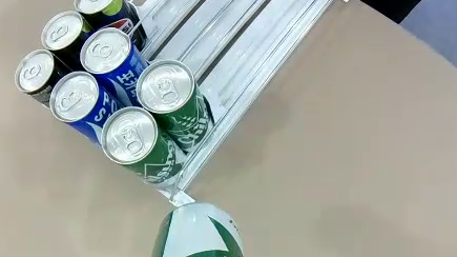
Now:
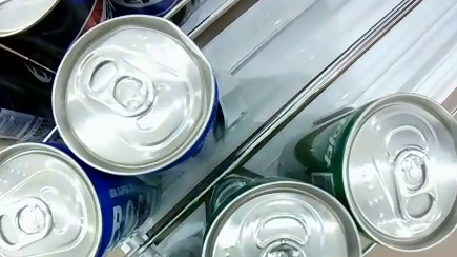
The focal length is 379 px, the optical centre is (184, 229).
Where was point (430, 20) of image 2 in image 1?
[278, 10]
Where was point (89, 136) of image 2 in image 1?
[93, 66]
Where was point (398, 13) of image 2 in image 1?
[257, 13]
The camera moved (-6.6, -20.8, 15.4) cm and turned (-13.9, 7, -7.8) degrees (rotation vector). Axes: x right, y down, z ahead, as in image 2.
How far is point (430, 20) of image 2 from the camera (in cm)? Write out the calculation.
Match in image 1: (278, 10)
Lens distortion: too large to triangulate
Estimated depth ≈ 21.0 cm
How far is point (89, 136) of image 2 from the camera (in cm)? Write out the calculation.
Match in image 1: (93, 66)
Lens distortion: too large to triangulate
Estimated depth ≈ 11.4 cm
